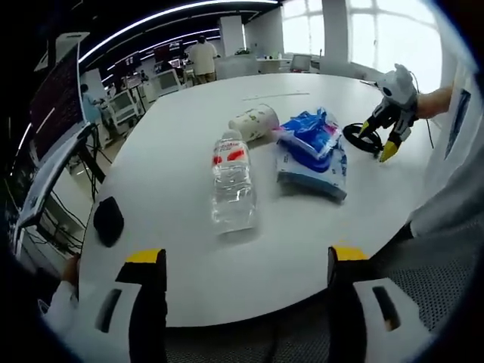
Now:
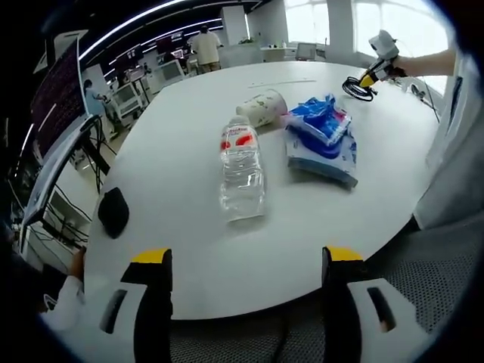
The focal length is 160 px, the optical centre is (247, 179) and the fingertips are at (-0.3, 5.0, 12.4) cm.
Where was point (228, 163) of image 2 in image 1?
[219, 178]
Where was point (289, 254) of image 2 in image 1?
[279, 264]
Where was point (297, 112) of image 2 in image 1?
[288, 126]
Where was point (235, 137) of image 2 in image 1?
[227, 152]
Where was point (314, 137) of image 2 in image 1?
[304, 151]
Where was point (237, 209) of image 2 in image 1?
[228, 222]
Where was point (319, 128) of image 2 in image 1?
[309, 143]
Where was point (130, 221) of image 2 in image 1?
[124, 231]
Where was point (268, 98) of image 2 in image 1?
[260, 113]
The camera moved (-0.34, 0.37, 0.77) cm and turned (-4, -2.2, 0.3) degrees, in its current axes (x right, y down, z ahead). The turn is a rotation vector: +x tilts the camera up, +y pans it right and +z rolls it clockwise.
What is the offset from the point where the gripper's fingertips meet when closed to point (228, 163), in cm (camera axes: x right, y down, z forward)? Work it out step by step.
In image 1: (219, 178)
Lens distortion: small
Corrected for the turn = (219, 178) rotated by (4, 2.2, -0.3) degrees = (225, 167)
Disparity in y = 167 − 163 = 4 px, too small to triangulate
Depth by eye ≈ 18.2 cm
Right of the camera = (x − centre x) × depth / focal length = (228 − 247) × 18.2 / 160 = -2.2 cm
Down from the camera = (y − centre y) × depth / focal length = (163 − 179) × 18.2 / 160 = -1.8 cm
From the fingertips = (right, down, depth) − fingertips = (-2.2, -1.8, 18.2) − (-0.3, 5.0, 12.4) = (-1.9, -6.8, 5.8) cm
If I closed now, would that point be between the fingertips? no
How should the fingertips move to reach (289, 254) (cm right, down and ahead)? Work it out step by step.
In image 1: (279, 264)
Lens distortion: too large to triangulate
Depth by eye ≈ 15.0 cm
Right of the camera ≈ 4.3 cm
Down from the camera ≈ 7.8 cm
From the fingertips = (right, down, depth) − fingertips = (4.3, 7.8, 15.0) − (-0.3, 5.0, 12.4) = (4.6, 2.8, 2.6) cm
If I closed now, would that point be between the fingertips? no
